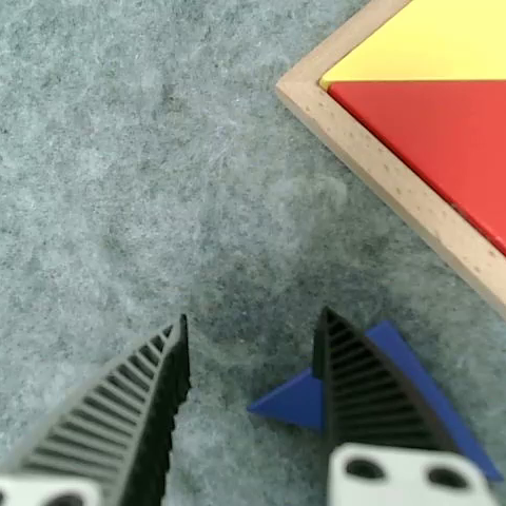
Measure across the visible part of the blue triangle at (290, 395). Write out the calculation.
Physical size ~ 1.4 cm
Edges: (284, 422), (296, 375)
Size in the image = sqrt((296 - 284)**2 + (422 - 375)**2) = 49 px
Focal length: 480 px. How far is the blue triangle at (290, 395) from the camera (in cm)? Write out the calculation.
Distance = focal length * physical size / size in the image = 480 * 1.4 / 49 = 13.7 cm
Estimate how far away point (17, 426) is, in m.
0.155
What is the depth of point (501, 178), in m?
0.129
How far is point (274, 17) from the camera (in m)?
0.156
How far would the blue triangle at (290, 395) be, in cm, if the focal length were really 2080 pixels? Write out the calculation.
Distance = focal length * physical size / size in the image = 2080 * 1.4 / 49 = 59.4 cm
